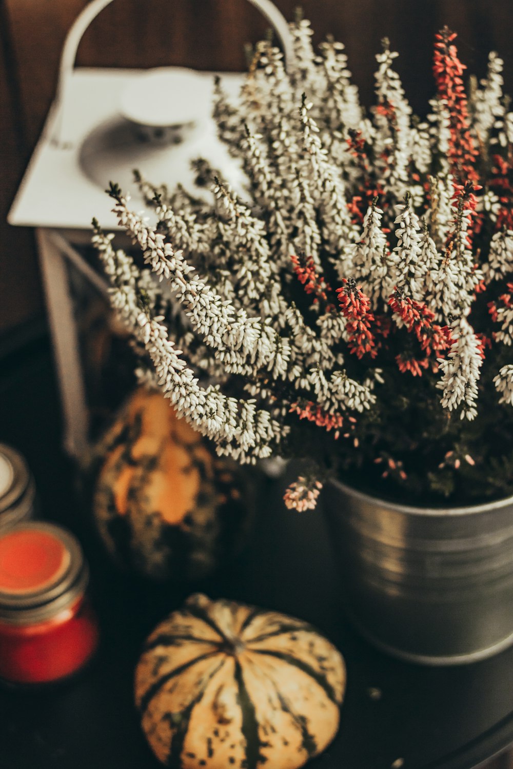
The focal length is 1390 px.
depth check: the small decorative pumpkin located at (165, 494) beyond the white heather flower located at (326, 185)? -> yes
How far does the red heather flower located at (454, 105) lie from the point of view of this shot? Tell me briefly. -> Its depth is about 616 mm.
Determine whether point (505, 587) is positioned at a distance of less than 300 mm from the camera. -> no
